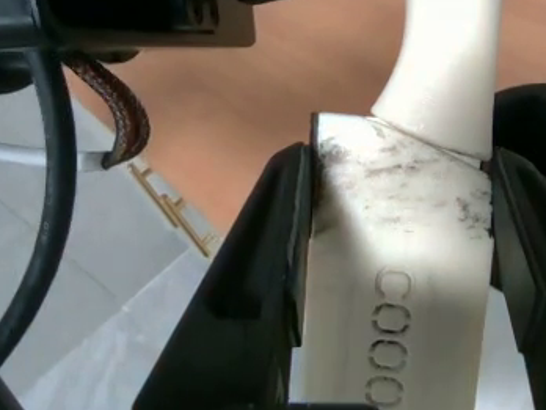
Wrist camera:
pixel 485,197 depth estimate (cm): 11.1
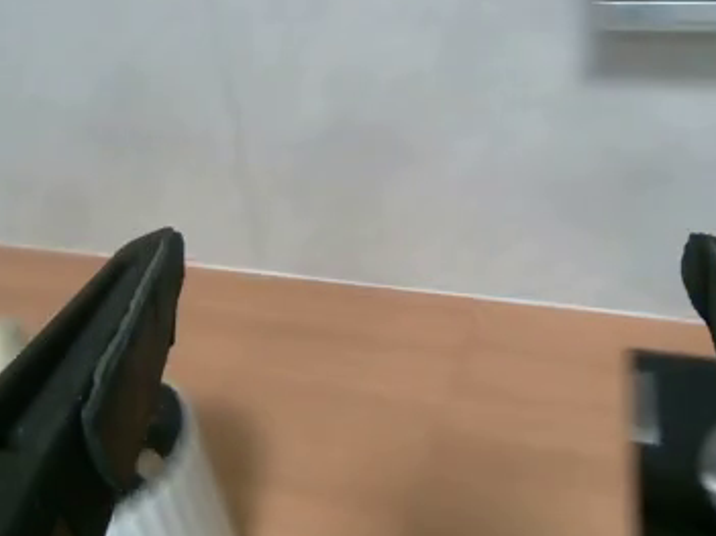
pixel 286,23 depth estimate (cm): 76.1
